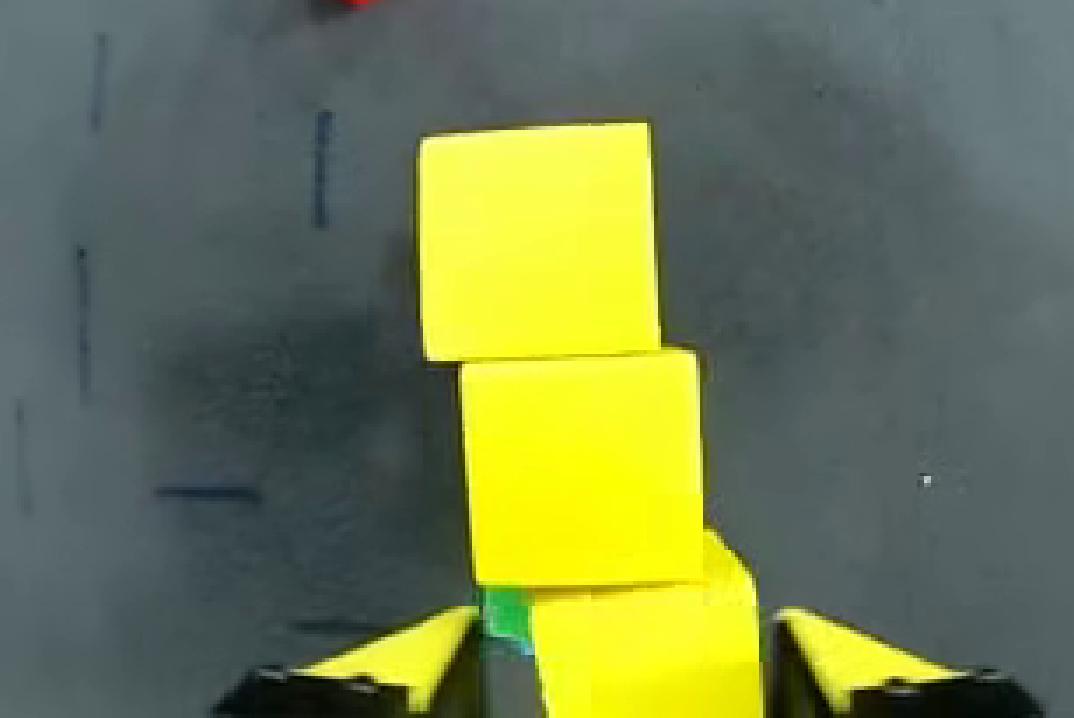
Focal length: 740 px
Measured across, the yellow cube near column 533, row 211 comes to 3.0 centimeters.
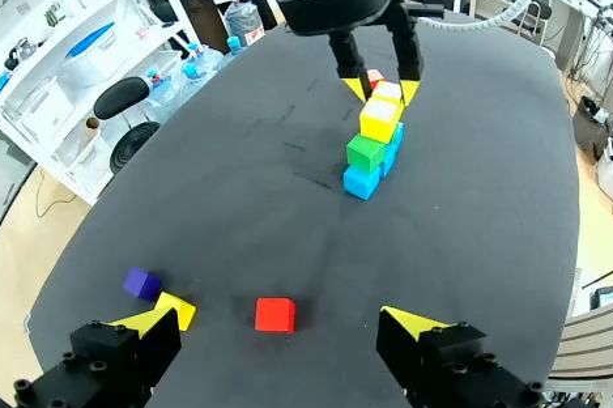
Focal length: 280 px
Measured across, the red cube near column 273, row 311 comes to 3.4 centimeters.
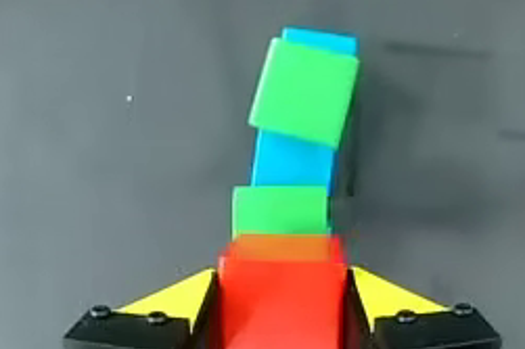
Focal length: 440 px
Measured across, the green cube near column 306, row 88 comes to 2.9 centimeters.
